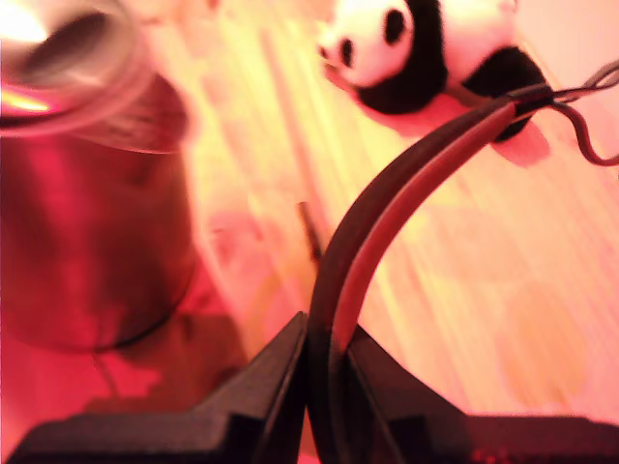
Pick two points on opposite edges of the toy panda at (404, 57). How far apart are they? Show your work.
True size ≈ 15.4 cm
Edge pixels: (322, 57), (528, 57)
Size in pixels = 528 − 322 = 206 px
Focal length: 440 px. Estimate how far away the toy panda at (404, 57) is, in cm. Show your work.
Depth = focal length × true size ÷ size in pixels = 440 × 15.4 ÷ 206 = 32.9 cm
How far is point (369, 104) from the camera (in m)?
0.340
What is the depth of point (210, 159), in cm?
42.2
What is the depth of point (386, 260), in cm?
27.5
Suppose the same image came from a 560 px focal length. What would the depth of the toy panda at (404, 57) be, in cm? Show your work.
Depth = focal length × true size ÷ size in pixels = 560 × 15.4 ÷ 206 = 41.9 cm
